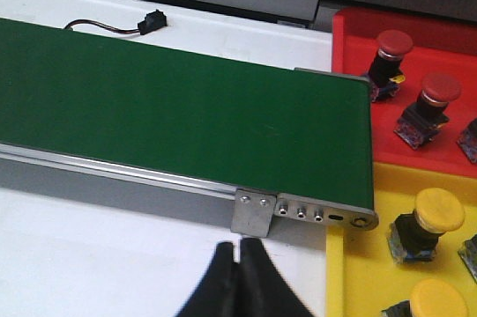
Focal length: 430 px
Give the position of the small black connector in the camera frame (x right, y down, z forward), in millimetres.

[-103, -173, 558]

